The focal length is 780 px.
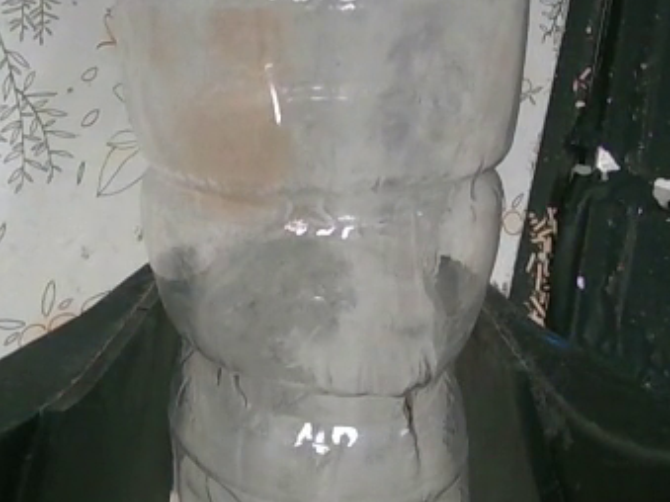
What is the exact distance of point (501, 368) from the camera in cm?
10.2

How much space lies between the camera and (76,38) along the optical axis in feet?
0.849

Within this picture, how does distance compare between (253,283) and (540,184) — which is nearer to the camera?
(253,283)

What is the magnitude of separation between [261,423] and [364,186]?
3.5 centimetres

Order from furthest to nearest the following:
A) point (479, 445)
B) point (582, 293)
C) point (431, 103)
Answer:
point (582, 293), point (479, 445), point (431, 103)

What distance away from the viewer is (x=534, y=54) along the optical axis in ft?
0.947

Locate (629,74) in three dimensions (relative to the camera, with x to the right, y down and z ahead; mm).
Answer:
(116, -70, 300)

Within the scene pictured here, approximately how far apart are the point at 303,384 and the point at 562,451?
0.036 metres

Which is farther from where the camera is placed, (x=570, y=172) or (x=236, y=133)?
(x=570, y=172)

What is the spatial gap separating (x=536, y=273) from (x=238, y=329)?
0.694 ft

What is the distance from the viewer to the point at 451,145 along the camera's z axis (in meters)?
0.095

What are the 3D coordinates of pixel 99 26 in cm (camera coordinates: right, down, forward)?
(-8.1, -7.7, 26.1)

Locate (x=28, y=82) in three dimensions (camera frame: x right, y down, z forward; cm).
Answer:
(-10.3, -5.7, 25.4)

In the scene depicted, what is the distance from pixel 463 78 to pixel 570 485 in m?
0.047

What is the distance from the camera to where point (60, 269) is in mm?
249

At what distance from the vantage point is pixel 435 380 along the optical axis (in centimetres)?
10.5

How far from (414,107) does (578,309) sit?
211mm

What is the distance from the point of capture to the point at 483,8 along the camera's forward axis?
3.64 inches

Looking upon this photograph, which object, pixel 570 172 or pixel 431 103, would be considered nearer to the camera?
pixel 431 103

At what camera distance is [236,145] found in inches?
3.68

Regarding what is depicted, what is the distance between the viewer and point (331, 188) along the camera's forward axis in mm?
93

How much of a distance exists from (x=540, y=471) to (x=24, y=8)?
9.42 inches

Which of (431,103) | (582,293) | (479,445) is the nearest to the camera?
(431,103)
